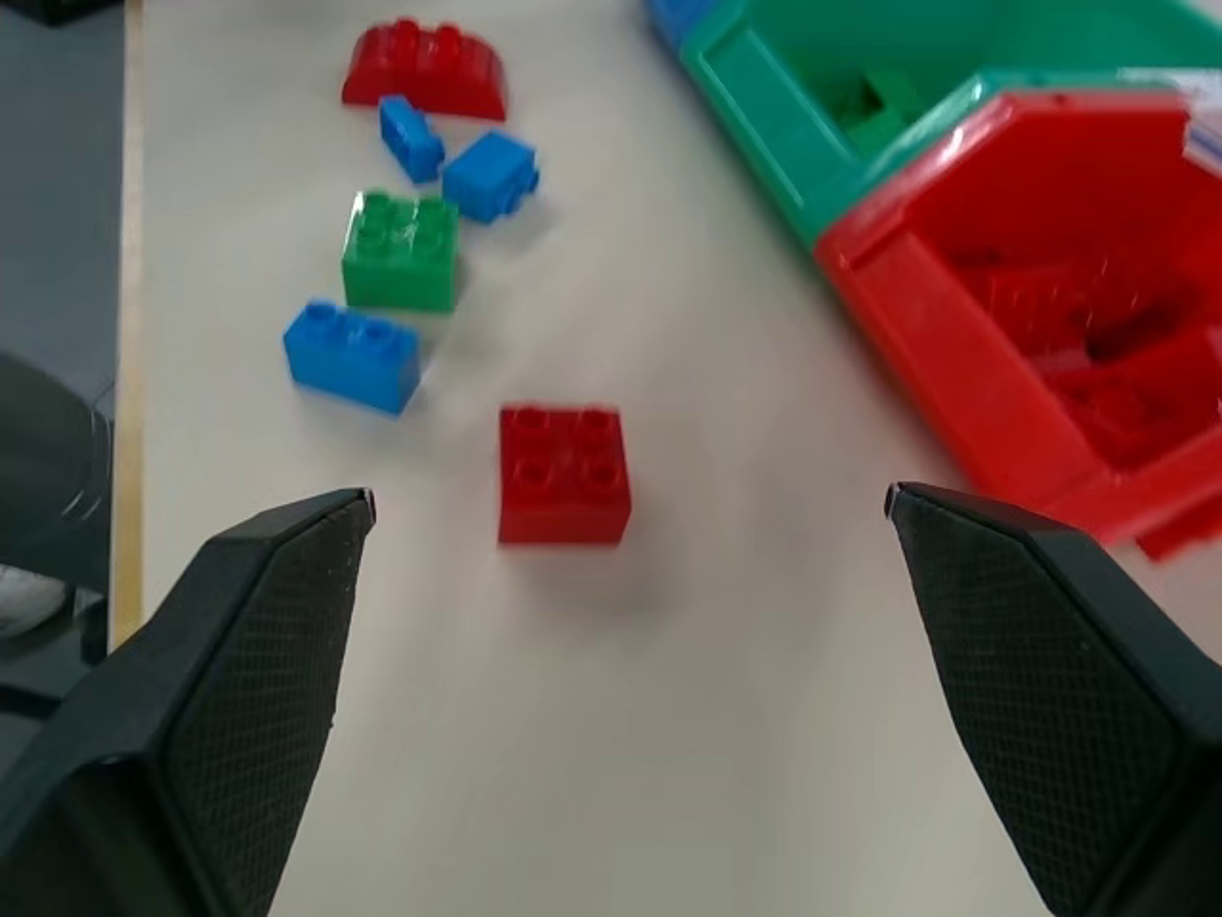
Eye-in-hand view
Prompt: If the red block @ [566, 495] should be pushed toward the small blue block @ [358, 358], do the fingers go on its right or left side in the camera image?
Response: right

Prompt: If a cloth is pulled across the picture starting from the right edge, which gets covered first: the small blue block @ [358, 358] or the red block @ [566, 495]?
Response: the red block

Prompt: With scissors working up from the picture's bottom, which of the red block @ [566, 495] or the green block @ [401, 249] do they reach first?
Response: the red block

